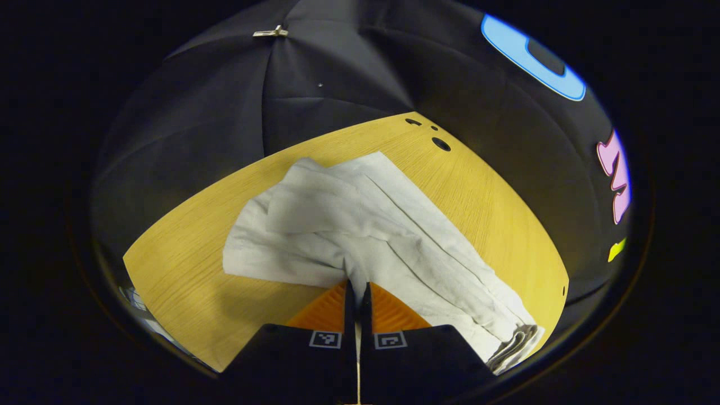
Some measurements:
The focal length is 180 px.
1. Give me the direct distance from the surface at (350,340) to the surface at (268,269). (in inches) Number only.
3.9
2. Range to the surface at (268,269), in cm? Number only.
12.9
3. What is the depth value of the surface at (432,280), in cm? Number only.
15.7
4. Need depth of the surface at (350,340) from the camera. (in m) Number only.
0.061
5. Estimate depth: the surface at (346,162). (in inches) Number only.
9.6
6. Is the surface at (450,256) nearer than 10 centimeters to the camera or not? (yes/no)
no
